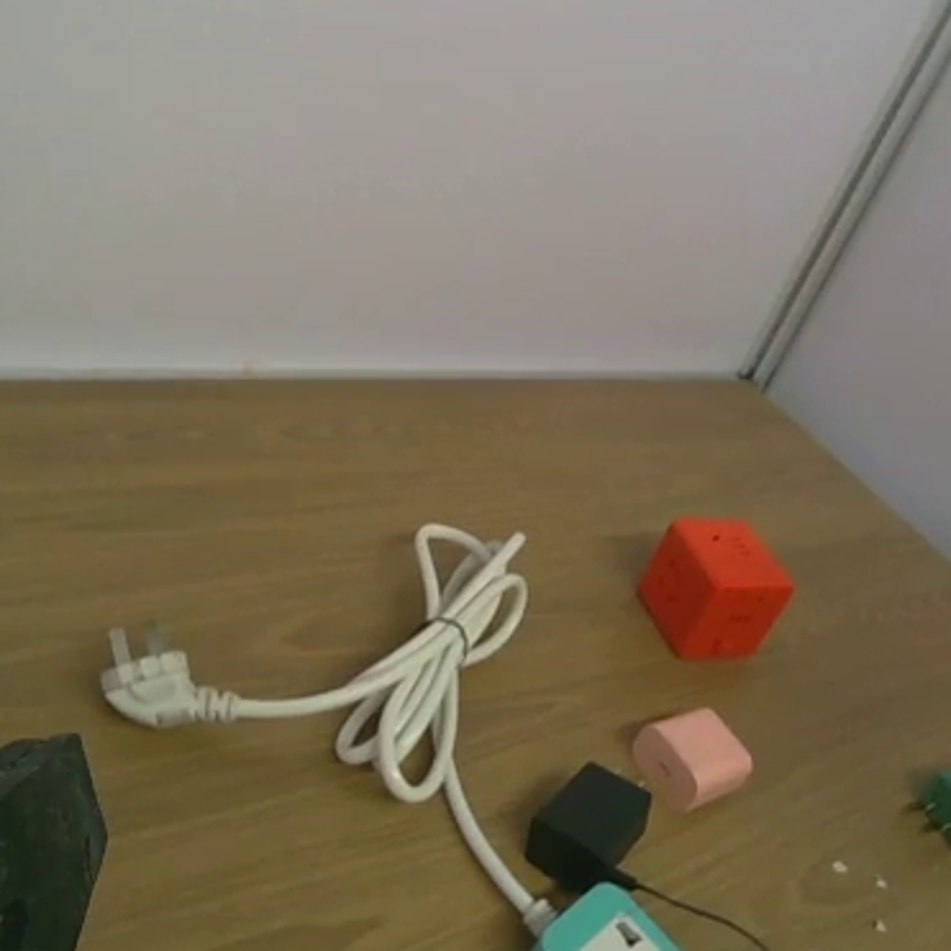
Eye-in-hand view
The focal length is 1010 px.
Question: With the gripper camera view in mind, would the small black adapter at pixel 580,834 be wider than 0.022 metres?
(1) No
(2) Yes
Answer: (2)

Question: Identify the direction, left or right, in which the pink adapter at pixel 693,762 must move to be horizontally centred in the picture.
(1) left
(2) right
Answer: (1)

